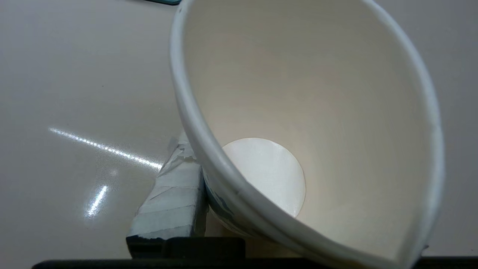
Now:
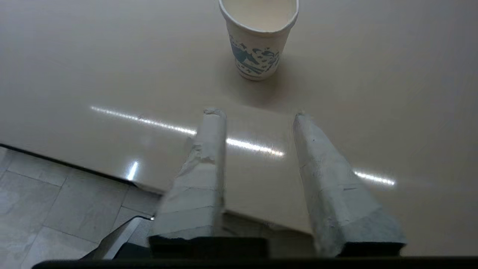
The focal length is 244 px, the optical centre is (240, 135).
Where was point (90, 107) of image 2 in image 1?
out of view
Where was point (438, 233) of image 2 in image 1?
out of view
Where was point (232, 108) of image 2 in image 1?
out of view
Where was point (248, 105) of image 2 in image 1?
out of view
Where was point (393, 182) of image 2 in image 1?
out of view
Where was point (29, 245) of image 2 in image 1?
out of view
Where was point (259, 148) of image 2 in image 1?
out of view
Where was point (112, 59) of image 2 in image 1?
out of view
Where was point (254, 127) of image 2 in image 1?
out of view
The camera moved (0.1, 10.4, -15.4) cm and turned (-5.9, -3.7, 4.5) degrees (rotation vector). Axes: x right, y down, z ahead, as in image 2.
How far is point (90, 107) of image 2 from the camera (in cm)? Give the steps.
Match in image 1: out of view, so can't triangulate
Depth ≈ 28.3 cm
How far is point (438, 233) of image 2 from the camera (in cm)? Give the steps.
Match in image 1: out of view, so can't triangulate
Depth ≈ 21.9 cm
